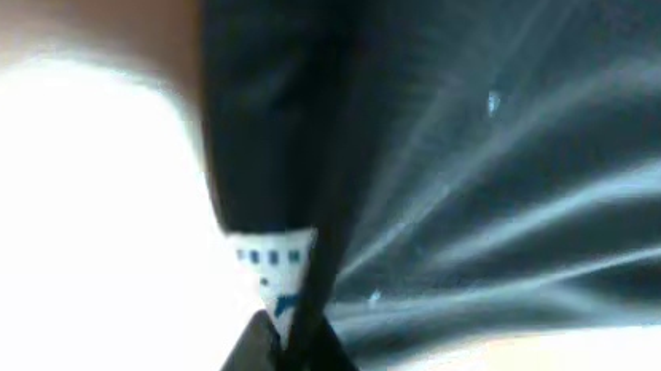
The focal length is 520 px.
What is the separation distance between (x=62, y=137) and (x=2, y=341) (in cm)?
5.8

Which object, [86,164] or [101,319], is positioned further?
[101,319]

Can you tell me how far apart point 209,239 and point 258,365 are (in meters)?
0.05

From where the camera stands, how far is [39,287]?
0.362 feet

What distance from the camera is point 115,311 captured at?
0.403 ft

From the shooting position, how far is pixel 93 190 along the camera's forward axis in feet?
0.33

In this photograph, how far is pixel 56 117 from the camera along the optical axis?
0.292 ft

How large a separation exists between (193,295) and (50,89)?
0.208ft

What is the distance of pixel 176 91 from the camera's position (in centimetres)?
9.5

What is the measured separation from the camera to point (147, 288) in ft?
0.40

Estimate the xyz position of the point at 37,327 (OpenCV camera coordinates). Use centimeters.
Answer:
(-6.9, 3.3, 11.7)

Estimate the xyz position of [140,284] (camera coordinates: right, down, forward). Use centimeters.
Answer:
(-4.5, 2.3, 12.0)

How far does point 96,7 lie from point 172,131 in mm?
27

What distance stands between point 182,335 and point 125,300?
2.1 cm

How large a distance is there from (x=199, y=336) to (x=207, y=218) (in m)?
0.04

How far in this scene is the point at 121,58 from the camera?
87 mm

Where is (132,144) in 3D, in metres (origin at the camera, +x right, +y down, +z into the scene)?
(-0.039, -0.008, 0.098)

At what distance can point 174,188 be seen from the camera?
0.11 metres

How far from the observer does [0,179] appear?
92 mm
